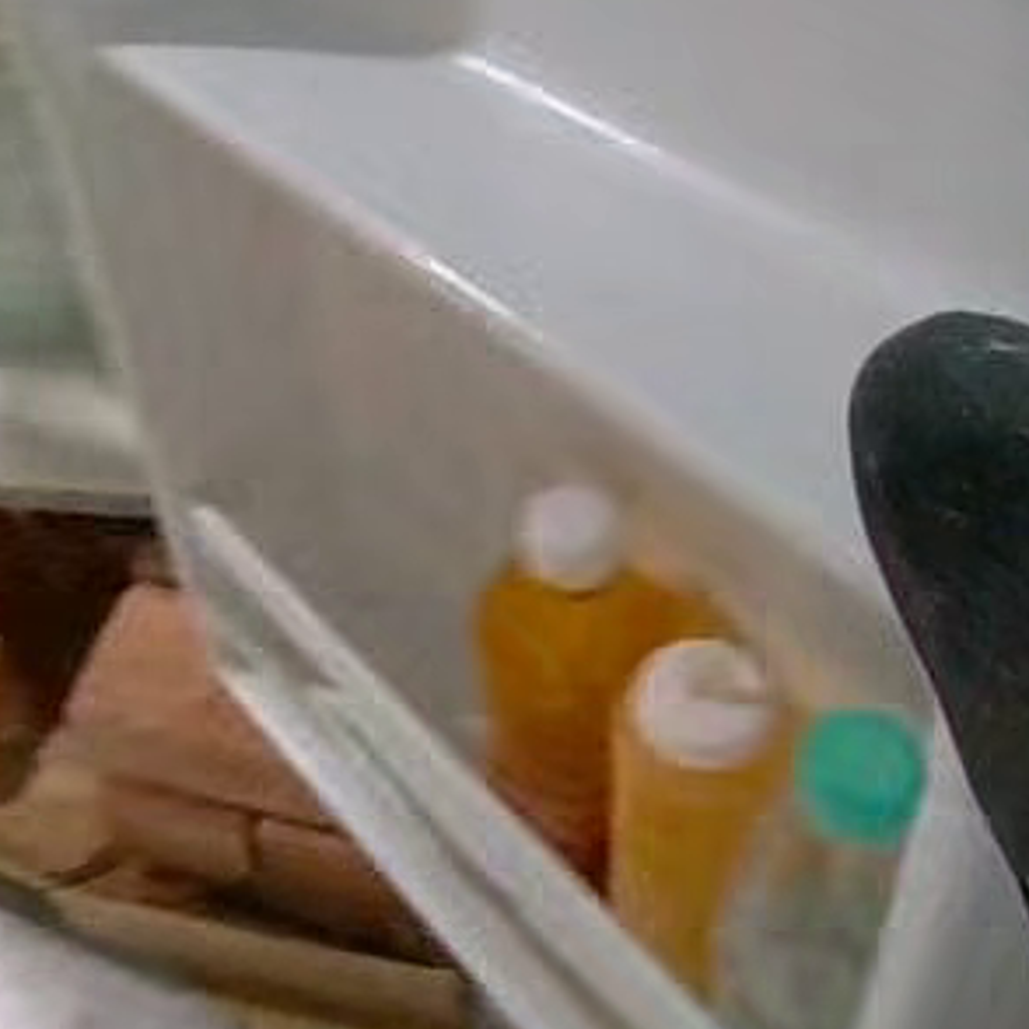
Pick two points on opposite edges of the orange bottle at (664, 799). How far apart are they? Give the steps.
Physical size ≈ 4.4 cm
Edges: (613, 782), (755, 831)
Size in pixels = √((755 - 613)² + (831 - 782)²) = 150 px
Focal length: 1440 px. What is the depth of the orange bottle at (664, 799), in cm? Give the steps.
Depth = focal length × physical size / size in pixels = 1440 × 4.4 / 150 = 42.2 cm
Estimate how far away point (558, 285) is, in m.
0.349
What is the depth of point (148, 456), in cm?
61.4
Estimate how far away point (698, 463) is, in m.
0.299
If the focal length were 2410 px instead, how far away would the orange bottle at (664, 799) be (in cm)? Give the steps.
Depth = focal length × physical size / size in pixels = 2410 × 4.4 / 150 = 70.7 cm
